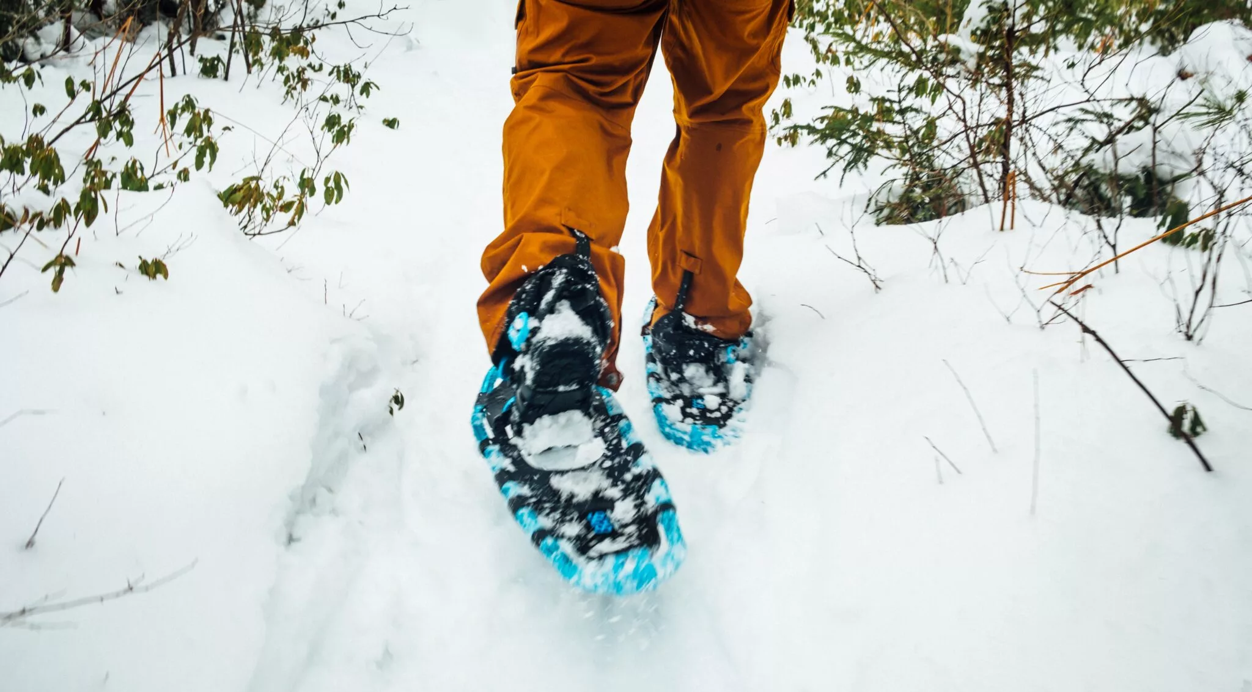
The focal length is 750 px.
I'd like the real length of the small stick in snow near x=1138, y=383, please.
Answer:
0.48 m
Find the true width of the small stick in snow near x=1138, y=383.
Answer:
0.01 m
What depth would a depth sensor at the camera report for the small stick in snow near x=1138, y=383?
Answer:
1.66 m
